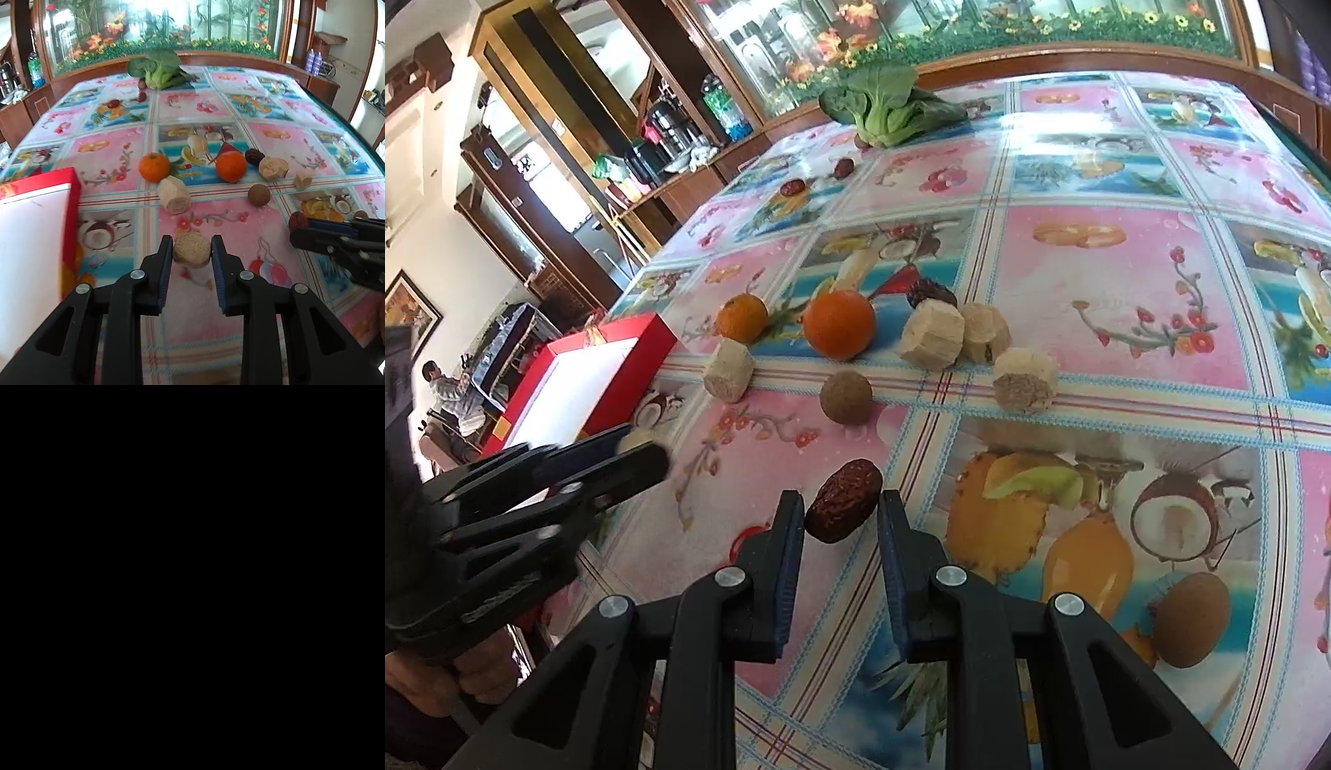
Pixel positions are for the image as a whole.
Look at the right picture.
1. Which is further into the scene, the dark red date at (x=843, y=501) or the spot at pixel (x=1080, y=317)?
spot at pixel (x=1080, y=317)
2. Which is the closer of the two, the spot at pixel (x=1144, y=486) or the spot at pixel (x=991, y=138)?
spot at pixel (x=1144, y=486)
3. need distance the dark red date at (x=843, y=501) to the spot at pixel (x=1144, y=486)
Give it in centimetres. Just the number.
10
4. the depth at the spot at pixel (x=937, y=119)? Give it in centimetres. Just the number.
34
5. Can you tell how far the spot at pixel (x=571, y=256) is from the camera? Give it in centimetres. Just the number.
275
